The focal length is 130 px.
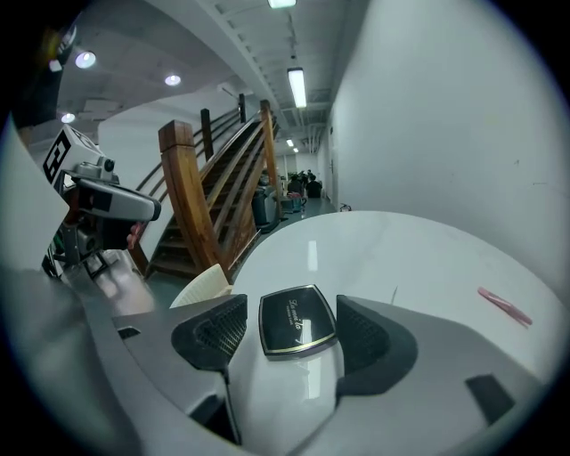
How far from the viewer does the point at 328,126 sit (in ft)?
9.673

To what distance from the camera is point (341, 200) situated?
2334 millimetres

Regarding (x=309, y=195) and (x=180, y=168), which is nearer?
(x=180, y=168)

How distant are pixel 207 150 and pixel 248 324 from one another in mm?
3643

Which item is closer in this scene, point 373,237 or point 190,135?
point 373,237

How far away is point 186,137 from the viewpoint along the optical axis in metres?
0.586

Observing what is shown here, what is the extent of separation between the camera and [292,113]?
283.1cm

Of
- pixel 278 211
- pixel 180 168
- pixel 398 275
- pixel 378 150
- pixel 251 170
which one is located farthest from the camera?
pixel 278 211

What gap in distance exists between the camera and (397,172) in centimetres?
65.5

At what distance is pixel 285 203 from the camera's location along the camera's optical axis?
10.211ft

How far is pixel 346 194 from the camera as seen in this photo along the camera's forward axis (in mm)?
2004

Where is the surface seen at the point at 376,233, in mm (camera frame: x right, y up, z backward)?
(198, -6, -278)

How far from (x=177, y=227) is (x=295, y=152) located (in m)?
4.103

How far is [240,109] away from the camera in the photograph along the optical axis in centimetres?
369.6

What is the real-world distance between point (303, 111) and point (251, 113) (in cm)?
241.0

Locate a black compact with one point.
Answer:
(297, 321)

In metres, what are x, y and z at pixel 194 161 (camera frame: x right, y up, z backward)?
(-0.589, 0.432, -0.685)

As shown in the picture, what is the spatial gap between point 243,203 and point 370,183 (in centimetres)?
144.5
